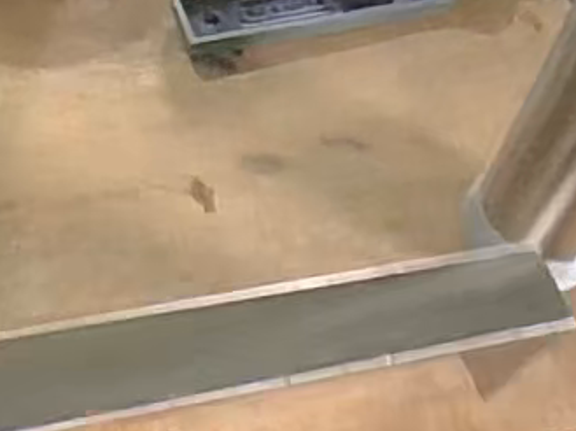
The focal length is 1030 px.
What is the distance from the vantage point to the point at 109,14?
662mm

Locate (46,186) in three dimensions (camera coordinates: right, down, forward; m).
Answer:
(-0.139, -0.016, 0.584)

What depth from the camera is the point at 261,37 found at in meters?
0.663

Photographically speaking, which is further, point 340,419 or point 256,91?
point 256,91

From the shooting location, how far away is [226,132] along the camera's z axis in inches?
24.56

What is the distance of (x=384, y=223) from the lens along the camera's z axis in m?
0.604

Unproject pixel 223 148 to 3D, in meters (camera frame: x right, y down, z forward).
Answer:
(-0.039, -0.040, 0.616)

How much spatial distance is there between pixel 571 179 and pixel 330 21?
0.226 metres

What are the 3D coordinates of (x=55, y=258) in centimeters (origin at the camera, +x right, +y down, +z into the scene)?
(-12.9, 2.4, 56.5)

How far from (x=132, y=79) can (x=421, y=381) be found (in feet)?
0.818

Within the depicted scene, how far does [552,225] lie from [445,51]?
0.183m

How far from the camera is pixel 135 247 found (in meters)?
0.573

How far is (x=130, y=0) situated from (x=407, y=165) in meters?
0.211

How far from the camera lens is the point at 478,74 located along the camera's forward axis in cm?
66.8

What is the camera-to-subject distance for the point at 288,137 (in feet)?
2.073

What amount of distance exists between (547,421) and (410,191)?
0.147 m

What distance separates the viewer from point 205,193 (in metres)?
0.597

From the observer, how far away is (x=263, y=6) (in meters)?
0.668

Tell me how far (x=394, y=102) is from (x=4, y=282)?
267mm
